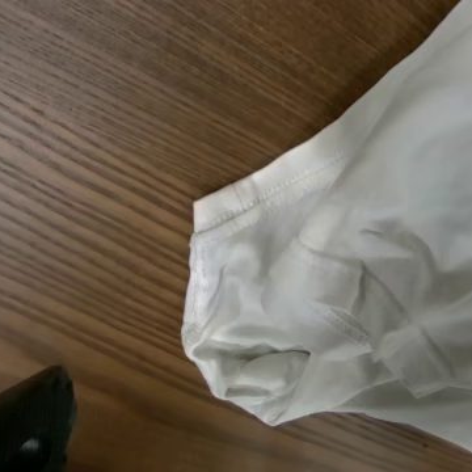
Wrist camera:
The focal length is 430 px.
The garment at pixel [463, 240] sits 7.7 inches from the camera.
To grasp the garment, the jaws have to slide right.
